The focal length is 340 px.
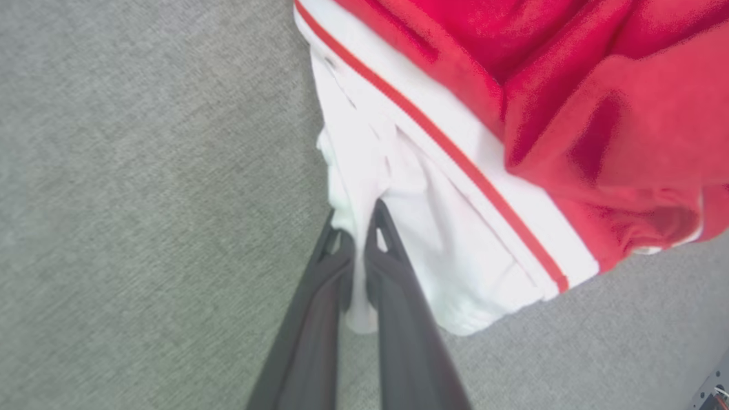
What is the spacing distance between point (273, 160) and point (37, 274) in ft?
0.300

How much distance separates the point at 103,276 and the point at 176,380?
0.045 metres

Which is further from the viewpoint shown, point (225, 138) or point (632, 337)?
point (632, 337)

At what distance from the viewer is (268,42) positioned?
13.1 cm

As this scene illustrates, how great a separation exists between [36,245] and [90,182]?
0.028 m

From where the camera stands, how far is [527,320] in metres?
0.147

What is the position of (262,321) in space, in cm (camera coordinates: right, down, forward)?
(-3.7, 4.3, 12.8)

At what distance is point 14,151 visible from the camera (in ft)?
0.393

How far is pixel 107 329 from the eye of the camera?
4.79 inches

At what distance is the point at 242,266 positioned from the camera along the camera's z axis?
0.419 feet

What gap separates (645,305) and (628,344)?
21 millimetres

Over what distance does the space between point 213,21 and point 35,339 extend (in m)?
0.132

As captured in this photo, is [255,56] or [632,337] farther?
[632,337]

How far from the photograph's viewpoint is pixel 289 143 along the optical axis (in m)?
0.131

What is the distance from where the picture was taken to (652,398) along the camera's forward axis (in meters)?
0.170

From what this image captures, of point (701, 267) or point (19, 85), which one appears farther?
point (701, 267)

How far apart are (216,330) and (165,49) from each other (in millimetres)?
107

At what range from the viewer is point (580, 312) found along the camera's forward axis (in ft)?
0.503

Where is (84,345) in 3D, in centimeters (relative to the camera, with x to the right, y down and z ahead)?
(-9.8, 4.9, 12.1)

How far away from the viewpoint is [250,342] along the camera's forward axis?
0.128 m

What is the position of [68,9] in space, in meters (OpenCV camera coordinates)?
(-0.114, -0.075, 0.123)
